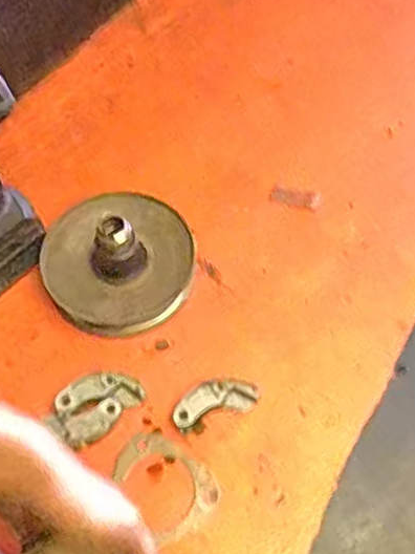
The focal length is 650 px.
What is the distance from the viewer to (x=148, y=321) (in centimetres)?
69.1

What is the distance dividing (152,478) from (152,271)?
8.14 inches

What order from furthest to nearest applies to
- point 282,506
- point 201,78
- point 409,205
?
point 201,78
point 409,205
point 282,506

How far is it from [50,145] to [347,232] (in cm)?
38.2

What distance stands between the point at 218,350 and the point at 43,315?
0.186m

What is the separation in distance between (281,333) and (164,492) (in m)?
0.196

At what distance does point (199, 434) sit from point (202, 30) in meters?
0.592

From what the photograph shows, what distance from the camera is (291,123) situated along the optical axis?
849 mm

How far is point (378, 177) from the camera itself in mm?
801

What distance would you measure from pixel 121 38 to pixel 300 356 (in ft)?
1.741

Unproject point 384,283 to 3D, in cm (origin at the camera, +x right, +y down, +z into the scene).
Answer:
(19.4, 0.8, 71.4)

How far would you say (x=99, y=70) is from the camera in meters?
0.882

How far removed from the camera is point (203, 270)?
0.723 m

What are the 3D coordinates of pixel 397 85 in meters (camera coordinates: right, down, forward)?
(0.261, -0.262, 0.880)

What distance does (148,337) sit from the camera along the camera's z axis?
687mm

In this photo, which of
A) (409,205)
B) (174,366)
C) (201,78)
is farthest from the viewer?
(201,78)

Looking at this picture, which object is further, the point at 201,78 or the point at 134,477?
the point at 201,78

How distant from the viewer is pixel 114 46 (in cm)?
90.7

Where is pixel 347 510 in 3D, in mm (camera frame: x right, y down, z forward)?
(132, 220, 622)

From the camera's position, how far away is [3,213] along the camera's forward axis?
2.149 feet

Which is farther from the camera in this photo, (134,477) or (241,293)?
(241,293)

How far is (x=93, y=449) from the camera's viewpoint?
62.3 cm
